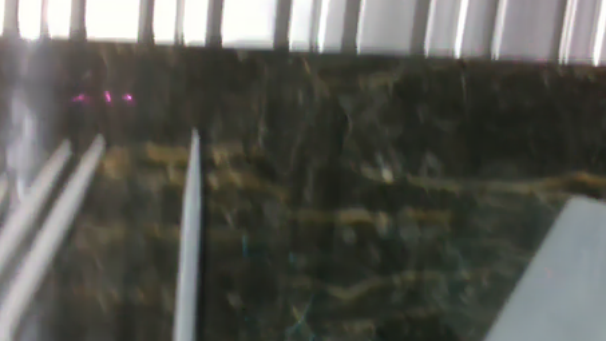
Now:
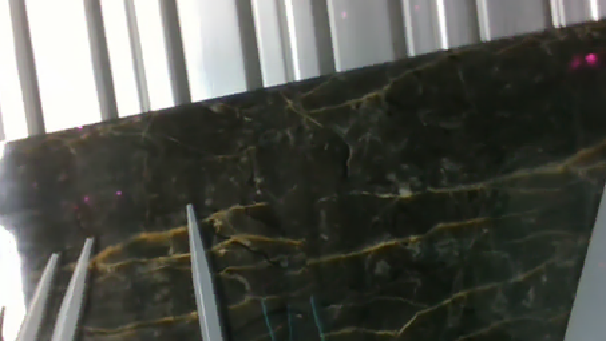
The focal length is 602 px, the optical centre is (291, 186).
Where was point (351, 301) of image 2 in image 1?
[314, 255]
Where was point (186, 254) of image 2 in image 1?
[182, 177]
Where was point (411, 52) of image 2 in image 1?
[426, 47]
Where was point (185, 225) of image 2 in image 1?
[187, 150]
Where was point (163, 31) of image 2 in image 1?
out of view
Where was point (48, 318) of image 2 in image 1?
[50, 201]
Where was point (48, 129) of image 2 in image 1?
[88, 35]
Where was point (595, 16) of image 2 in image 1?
[596, 60]
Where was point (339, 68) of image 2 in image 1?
[359, 46]
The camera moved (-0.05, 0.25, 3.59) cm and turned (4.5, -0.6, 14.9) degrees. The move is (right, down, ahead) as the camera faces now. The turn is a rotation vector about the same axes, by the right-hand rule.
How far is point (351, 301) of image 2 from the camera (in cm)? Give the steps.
In image 1: (314, 255)
Lens distortion: small
Without the rotation = (314, 255) rotated by (-4.5, 0.6, -14.9) degrees = (344, 294)
Parallax in x = 344 − 351 = -7 px, too small to triangulate
Depth by eye ≈ 32.8 cm
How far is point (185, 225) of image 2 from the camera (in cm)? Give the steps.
In image 1: (187, 150)
Lens distortion: small
Without the rotation = (187, 150) rotated by (-4.5, 0.6, -14.9) degrees = (194, 224)
Parallax in x = 194 − 185 = 9 px, too small to triangulate
Depth by eye ≈ 32.7 cm
